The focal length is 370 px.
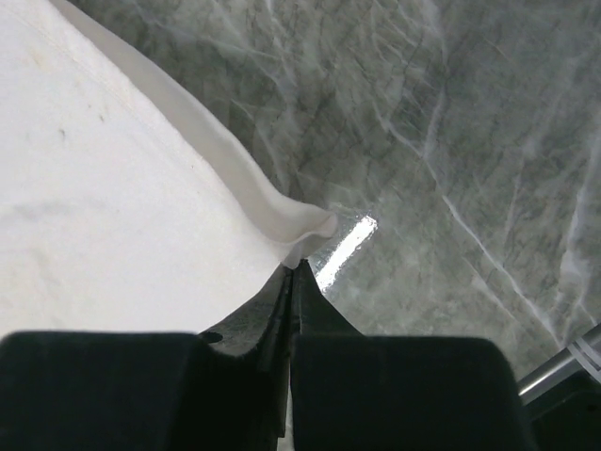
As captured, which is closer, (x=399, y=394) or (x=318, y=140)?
(x=399, y=394)

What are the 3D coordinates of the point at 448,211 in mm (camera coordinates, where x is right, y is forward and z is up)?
(72, 178, 7)

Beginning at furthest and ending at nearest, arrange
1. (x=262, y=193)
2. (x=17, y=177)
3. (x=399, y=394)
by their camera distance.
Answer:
(x=17, y=177), (x=262, y=193), (x=399, y=394)

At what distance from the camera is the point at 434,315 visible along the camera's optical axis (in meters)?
0.204

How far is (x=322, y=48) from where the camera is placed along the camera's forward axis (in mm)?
158

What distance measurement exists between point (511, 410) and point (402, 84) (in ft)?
0.500

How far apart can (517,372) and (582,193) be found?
0.363 ft

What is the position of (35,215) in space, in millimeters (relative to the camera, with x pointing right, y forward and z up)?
(-156, 219, 6)

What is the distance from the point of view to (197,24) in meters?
0.162

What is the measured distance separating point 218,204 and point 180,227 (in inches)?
1.11

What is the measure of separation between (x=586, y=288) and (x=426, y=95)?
12.9 centimetres

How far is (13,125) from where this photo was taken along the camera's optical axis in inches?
7.71

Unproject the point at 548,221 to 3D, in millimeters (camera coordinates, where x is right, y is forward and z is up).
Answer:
(119, 173, 2)

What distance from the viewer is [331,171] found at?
18.0cm

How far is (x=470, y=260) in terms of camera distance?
18.7 centimetres

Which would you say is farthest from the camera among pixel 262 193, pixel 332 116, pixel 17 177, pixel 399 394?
pixel 17 177

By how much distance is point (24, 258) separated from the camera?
235 millimetres

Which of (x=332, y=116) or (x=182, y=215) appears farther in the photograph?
(x=182, y=215)

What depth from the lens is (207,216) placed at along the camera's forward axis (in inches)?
7.87

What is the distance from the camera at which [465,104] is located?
6.21 inches

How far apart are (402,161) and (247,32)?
3.55 inches

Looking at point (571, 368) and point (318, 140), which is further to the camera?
point (571, 368)

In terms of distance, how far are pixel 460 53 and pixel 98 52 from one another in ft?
0.534
